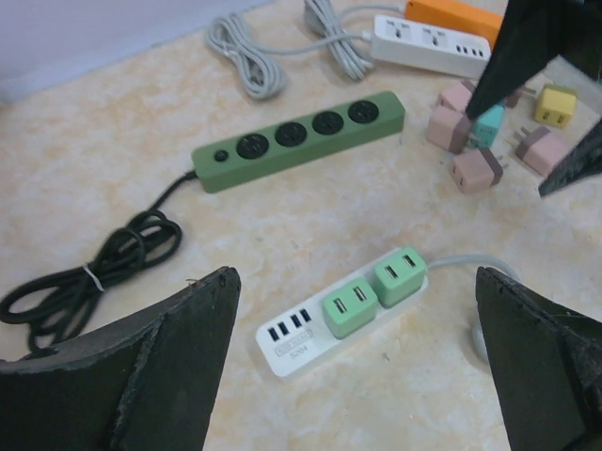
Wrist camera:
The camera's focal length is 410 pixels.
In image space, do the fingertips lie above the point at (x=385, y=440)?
yes

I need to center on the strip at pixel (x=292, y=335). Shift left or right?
left

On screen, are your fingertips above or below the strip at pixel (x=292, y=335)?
above

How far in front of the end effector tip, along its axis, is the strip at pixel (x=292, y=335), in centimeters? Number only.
7.0

